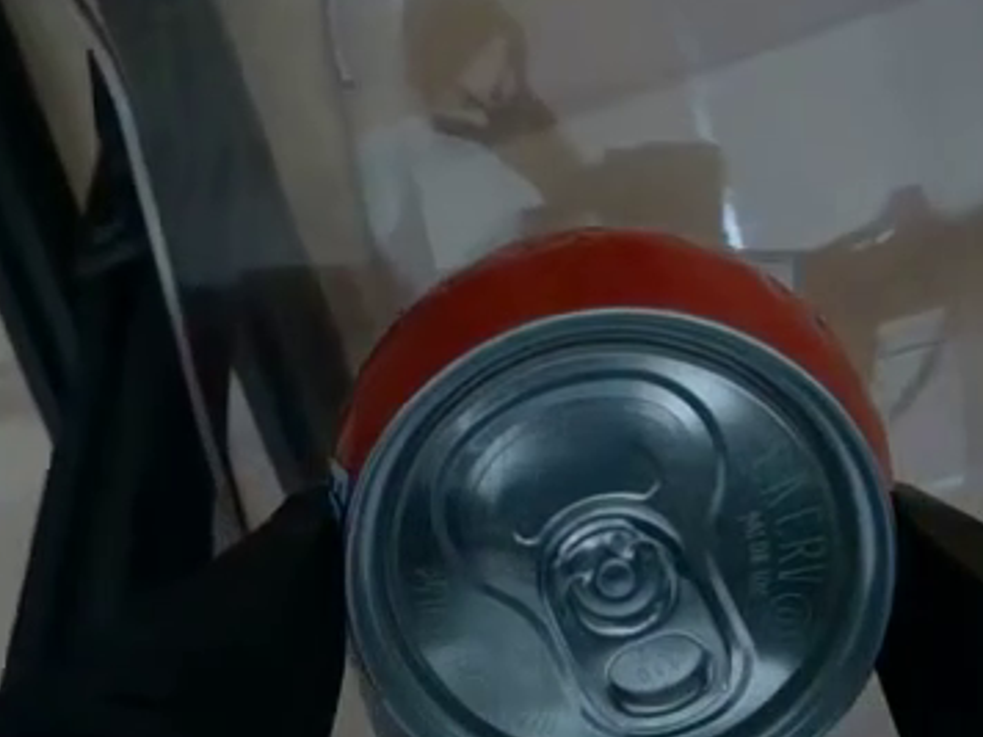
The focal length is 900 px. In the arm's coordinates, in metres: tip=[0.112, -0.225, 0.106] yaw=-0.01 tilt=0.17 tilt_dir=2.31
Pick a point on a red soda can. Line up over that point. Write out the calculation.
Red soda can: at (617, 564)
Going straight down, the gripper lands at: (580, 534)
Offset right in the image ≈ 0.004 m
Offset up in the image ≈ 0.004 m
Image right, in the arm's axes = (cos(yaw), sin(yaw)) = (cos(-0.01), sin(-0.01)) = (1.000, -0.010)
Image up, in the arm's axes = (-sin(yaw), cos(yaw)) = (0.010, 1.000)
Move = offset right × image right + offset up × image up = 0.004 × (1.000, -0.010) + 0.004 × (0.010, 1.000) = (0.004, 0.004) m
Target = tip + move = (0.112, -0.225) + (0.004, 0.004) = (0.116, -0.221) m
Length of the move = √(0.004² + 0.004²) = 0.006 m
Lined up already (within 0.02 m)? 0.006 < 0.02, so yes
